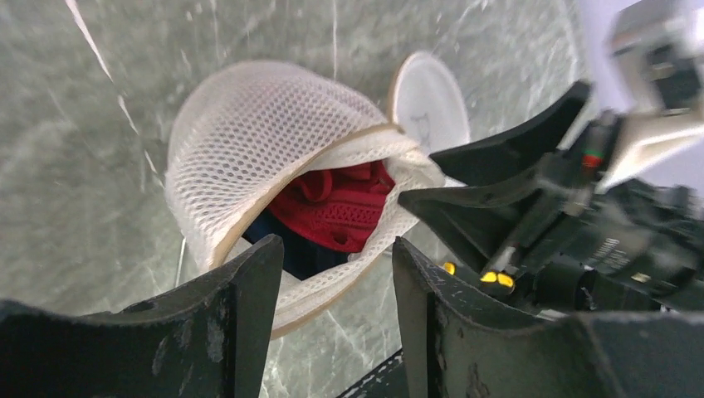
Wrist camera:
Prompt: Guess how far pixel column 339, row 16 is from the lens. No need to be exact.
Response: 0.33 meters.

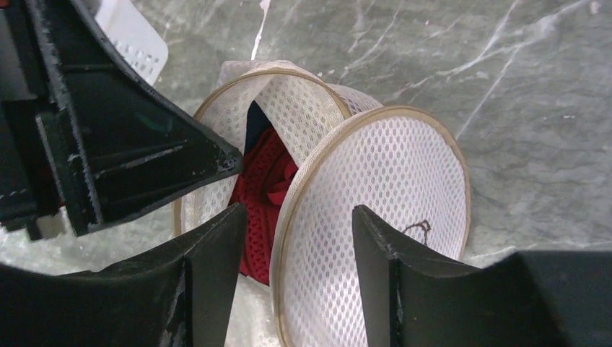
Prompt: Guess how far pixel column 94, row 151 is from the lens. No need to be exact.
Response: 0.12 meters.

